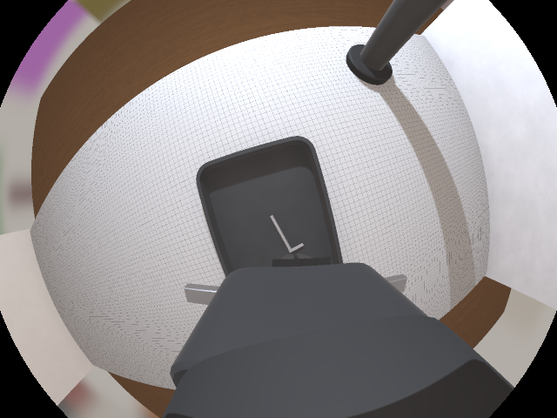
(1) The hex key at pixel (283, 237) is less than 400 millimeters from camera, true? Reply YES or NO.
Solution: YES
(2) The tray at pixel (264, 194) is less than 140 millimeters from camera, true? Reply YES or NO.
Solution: NO
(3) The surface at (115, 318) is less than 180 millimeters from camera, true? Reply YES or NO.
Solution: NO
